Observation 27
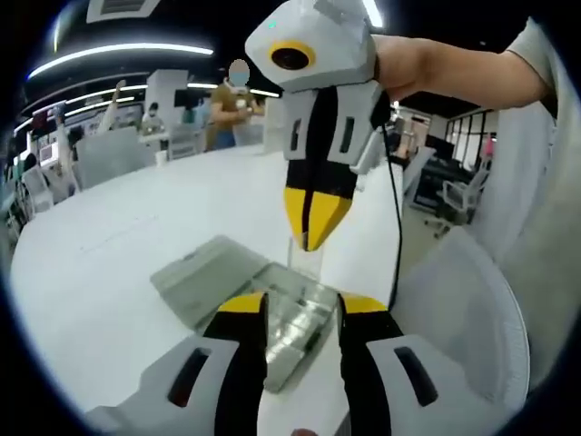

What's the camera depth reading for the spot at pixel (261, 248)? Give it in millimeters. 380
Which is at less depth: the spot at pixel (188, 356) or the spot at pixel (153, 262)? spot at pixel (188, 356)
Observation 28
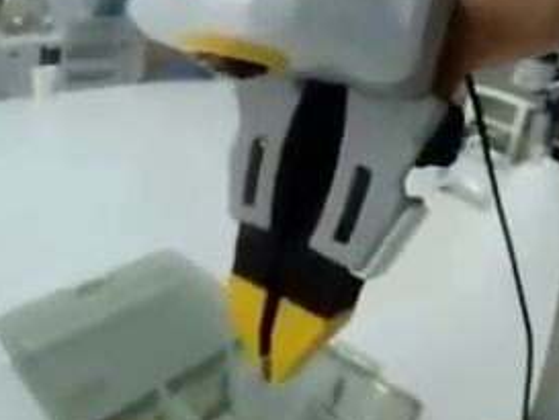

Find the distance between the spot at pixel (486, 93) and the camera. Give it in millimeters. 1268
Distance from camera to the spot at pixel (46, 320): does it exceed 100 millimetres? Yep
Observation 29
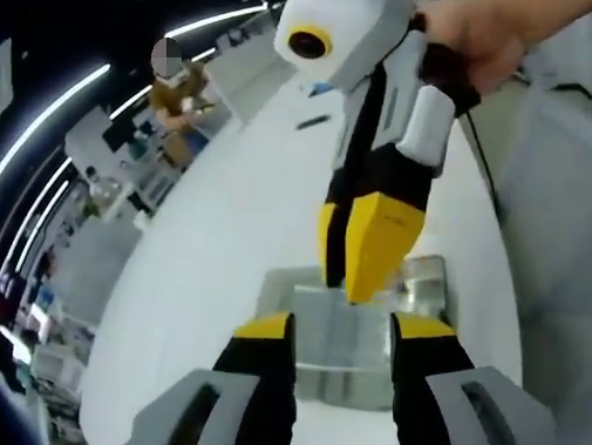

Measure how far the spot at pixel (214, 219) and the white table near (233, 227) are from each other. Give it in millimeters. 111
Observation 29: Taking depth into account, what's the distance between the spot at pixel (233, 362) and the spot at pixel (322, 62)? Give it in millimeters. 153
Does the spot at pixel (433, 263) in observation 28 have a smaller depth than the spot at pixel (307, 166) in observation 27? Nope
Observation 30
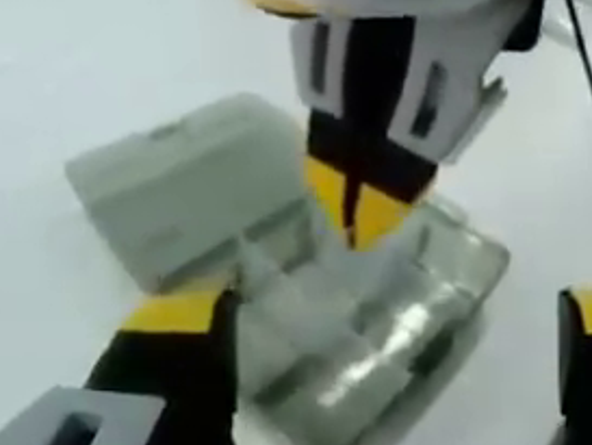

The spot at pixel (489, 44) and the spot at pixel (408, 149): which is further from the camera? spot at pixel (408, 149)
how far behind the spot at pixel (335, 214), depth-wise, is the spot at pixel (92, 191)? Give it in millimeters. 90
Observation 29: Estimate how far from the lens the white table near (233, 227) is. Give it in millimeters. 562
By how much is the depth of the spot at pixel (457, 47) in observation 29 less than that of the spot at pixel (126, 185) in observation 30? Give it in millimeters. 203
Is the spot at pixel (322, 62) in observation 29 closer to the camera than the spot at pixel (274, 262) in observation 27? Yep
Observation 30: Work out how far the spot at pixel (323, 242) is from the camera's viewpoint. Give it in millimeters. 299
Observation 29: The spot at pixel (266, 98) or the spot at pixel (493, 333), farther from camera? spot at pixel (266, 98)
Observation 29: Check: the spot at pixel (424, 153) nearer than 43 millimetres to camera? Nope
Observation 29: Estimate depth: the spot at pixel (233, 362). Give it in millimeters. 70
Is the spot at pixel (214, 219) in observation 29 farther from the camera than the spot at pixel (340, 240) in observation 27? Yep
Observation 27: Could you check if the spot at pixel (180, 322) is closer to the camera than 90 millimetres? Nope
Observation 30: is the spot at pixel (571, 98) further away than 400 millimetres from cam Yep
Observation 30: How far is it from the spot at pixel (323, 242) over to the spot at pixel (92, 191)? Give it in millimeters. 153
